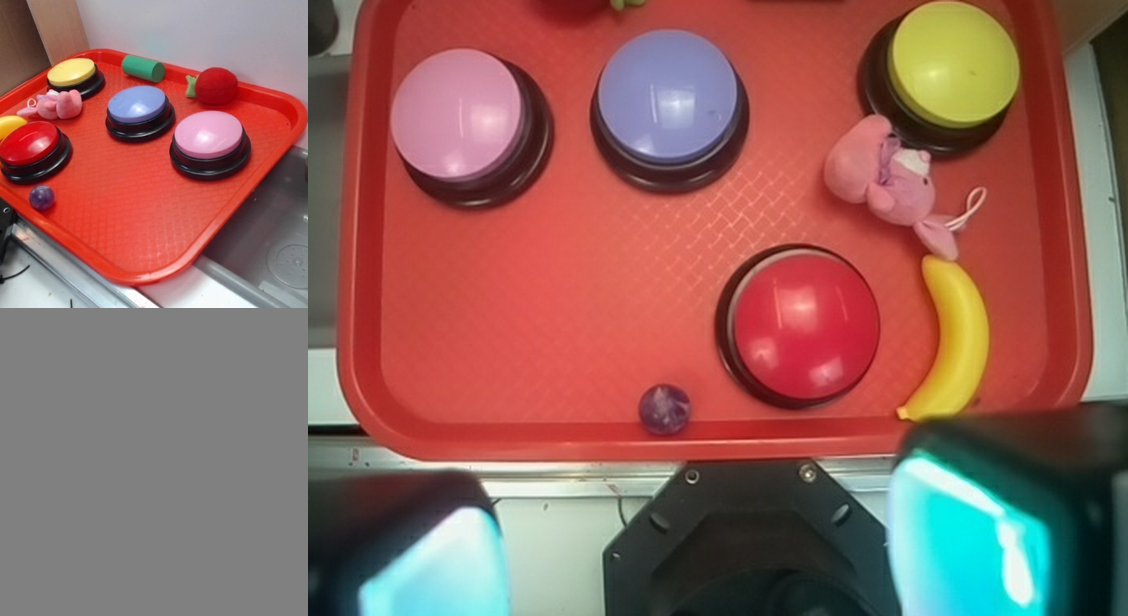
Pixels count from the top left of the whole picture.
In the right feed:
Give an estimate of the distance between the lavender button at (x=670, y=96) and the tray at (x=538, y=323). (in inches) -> The distance from the lavender button at (x=670, y=96) to the tray at (x=538, y=323) is 5.5 in.
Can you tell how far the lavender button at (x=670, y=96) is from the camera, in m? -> Measured from the camera, the lavender button at (x=670, y=96) is 0.265 m away.
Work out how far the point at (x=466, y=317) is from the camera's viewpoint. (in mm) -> The distance from the camera to the point at (x=466, y=317) is 288 mm.
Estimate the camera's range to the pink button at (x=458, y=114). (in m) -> Relative to the camera, the pink button at (x=458, y=114) sits at a depth of 0.262 m.
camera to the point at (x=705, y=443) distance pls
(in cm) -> From where the picture was taken, the point at (x=705, y=443) is about 27.4 cm away.
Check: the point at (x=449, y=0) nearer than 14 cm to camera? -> no
